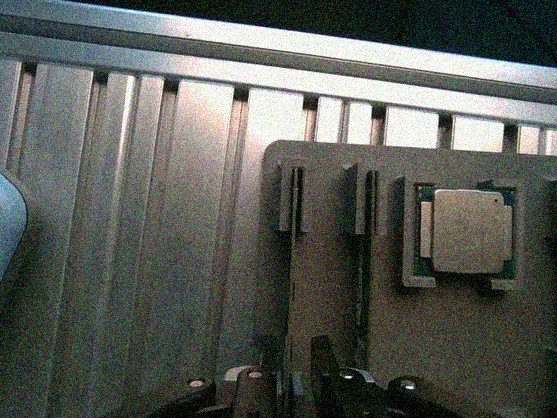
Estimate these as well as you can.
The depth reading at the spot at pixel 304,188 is 6 inches.
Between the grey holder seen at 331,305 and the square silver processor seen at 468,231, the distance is 3 inches.
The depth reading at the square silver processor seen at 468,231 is 7 inches.
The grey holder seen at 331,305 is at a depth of 7 inches.
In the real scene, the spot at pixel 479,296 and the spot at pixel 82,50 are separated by 10 inches, point to point.
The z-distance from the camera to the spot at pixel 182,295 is 7 inches.
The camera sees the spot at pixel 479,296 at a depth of 7 inches.
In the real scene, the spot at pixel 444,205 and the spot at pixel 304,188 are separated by 3 inches, point to point.
